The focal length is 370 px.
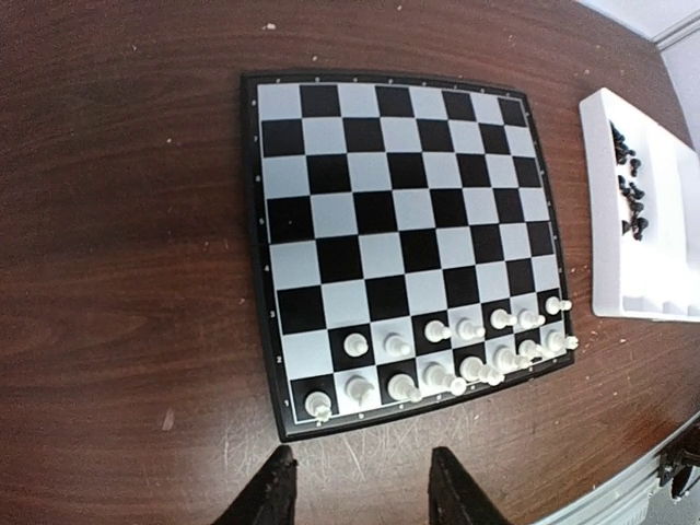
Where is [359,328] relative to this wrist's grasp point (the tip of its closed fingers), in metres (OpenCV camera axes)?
(-0.001, -0.014, 0.168)

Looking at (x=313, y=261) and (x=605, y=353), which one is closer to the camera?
(x=313, y=261)

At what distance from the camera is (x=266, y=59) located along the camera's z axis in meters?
0.276

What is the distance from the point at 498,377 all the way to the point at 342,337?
119 millimetres

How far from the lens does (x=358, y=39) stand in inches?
11.81

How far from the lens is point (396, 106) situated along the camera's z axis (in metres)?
0.284

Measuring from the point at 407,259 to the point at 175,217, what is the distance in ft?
0.582

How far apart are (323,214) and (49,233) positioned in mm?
223

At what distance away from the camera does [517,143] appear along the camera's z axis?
0.315 meters

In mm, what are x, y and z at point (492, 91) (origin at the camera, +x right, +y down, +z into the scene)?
(130, -178, 314)

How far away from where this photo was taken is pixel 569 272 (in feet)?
1.112

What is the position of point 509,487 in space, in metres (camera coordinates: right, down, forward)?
(0.148, 0.211, 0.303)

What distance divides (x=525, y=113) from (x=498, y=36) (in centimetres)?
11.7

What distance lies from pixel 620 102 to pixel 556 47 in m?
0.111

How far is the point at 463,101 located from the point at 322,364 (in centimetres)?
25.7

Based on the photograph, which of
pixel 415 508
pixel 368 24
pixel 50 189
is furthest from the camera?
pixel 368 24

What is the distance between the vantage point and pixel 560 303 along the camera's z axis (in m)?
0.295

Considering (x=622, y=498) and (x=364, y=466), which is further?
(x=622, y=498)

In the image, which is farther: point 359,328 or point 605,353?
point 605,353

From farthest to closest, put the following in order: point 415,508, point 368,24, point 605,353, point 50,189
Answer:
point 605,353
point 368,24
point 415,508
point 50,189

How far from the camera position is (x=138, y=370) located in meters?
0.233

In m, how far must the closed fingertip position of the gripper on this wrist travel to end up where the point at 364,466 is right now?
0.204

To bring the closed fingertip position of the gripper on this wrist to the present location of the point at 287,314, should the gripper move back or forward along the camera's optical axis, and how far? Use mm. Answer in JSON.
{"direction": "forward", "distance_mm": 156}

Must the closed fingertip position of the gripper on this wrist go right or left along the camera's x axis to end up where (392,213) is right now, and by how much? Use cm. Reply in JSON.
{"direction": "right", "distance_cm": 2.3}

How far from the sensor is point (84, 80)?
233mm

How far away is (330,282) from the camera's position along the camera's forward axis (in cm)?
25.9

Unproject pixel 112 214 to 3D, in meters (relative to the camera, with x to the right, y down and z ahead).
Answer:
(-0.189, -0.045, 0.236)
